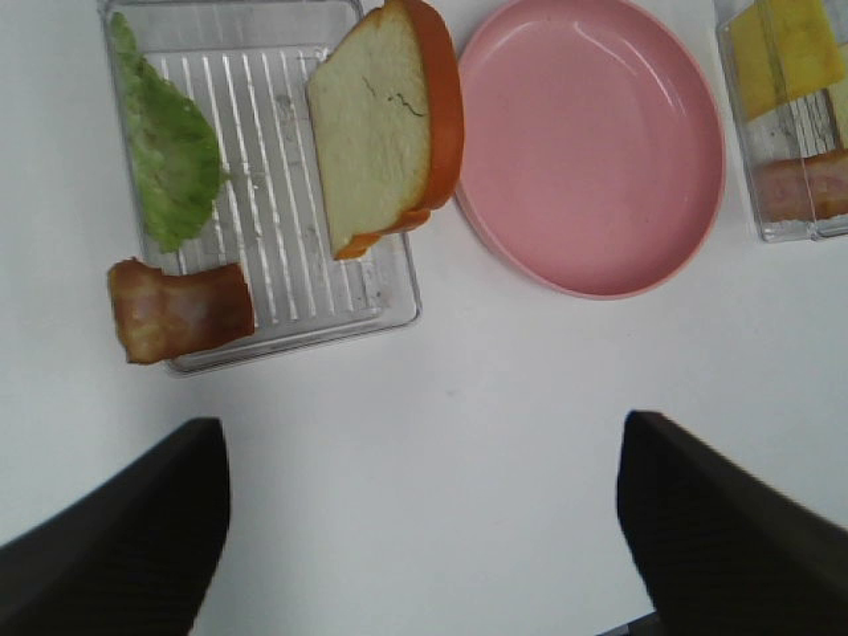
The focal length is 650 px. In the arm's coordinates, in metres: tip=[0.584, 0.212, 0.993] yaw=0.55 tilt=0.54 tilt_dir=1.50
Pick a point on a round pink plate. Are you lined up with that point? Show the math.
Round pink plate: at (592, 178)
Spot straight below the gripper: (254, 375)
Error right in the picture ≈ 0.225 m
Error up in the picture ≈ 0.133 m
Picture right, in the arm's axes = (cos(yaw), sin(yaw)) = (cos(0.55), sin(0.55)) = (0.853, 0.523)
Picture up, in the arm's axes = (-sin(yaw), cos(yaw)) = (-0.523, 0.853)
Move = error right * picture right + error up * picture up = 0.225 * (0.853, 0.523) + 0.133 * (-0.523, 0.853) = (0.122, 0.231) m
New position = tip + move = (0.584, 0.212) + (0.122, 0.231) = (0.706, 0.443) m
Distance to move = sqrt(0.122^2 + 0.231^2) = 0.261 m
Lined up (within 0.02 m)? 0.261 >= 0.02, so no
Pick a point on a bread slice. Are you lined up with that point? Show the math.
Bread slice: at (384, 96)
Spot straight below the gripper: (254, 375)
Error right in the picture ≈ 0.045 m
Error up in the picture ≈ 0.134 m
Picture right, in the arm's axes = (cos(yaw), sin(yaw)) = (cos(0.55), sin(0.55)) = (0.853, 0.523)
Picture up, in the arm's axes = (-sin(yaw), cos(yaw)) = (-0.523, 0.853)
Move = error right * picture right + error up * picture up = 0.045 * (0.853, 0.523) + 0.134 * (-0.523, 0.853) = (-0.032, 0.138) m
New position = tip + move = (0.584, 0.212) + (-0.032, 0.138) = (0.552, 0.350) m
Distance to move = sqrt((-0.032)^2 + 0.138^2) = 0.142 m
Lined up (within 0.02 m)? 0.142 >= 0.02, so no
